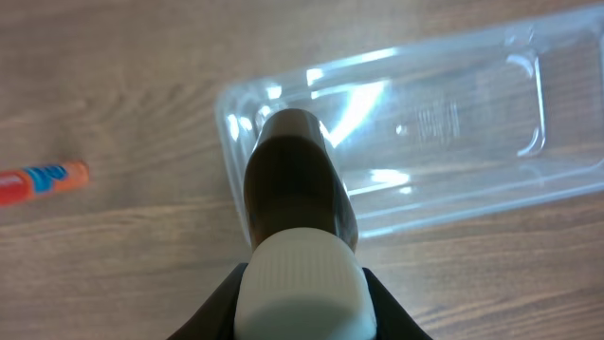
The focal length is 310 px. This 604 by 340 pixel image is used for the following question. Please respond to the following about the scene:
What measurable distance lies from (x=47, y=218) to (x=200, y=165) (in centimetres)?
18.1

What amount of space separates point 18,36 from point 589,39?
0.583m

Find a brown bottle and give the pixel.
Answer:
(297, 184)

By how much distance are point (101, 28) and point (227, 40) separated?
5.03 inches

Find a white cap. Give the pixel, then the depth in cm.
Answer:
(302, 288), 6.7 cm

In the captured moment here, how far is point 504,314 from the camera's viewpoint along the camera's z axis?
355 millimetres

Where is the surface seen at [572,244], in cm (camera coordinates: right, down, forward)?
(30.6, 8.4, 34.4)

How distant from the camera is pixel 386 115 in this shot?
32.3cm

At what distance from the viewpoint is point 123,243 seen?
13.41 inches

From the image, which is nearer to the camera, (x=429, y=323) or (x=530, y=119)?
(x=530, y=119)

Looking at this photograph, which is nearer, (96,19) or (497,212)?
(96,19)

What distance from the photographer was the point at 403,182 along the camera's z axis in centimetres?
33.3

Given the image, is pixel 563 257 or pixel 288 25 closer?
pixel 288 25

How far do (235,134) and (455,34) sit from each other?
0.249 meters

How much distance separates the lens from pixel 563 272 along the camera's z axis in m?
0.348

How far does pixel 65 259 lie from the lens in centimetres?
34.3

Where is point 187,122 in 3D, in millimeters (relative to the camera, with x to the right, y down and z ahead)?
(-121, -49, 323)

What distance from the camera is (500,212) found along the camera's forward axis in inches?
13.32

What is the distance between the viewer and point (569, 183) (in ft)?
1.097
